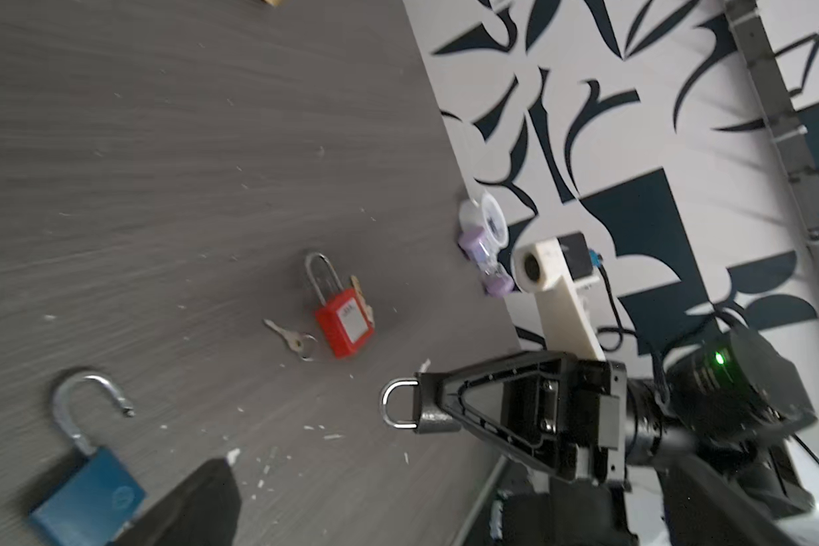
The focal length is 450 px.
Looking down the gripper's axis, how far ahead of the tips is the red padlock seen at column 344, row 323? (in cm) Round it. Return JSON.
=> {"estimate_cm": 25}
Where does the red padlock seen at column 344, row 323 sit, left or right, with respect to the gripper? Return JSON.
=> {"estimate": "left"}
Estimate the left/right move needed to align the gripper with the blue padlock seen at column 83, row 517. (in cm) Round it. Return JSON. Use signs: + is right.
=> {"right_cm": -17}
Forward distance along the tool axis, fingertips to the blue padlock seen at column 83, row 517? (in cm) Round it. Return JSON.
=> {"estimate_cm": 7}
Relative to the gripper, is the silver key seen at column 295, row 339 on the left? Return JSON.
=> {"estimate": true}
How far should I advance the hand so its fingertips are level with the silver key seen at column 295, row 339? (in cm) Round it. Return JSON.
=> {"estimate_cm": 23}
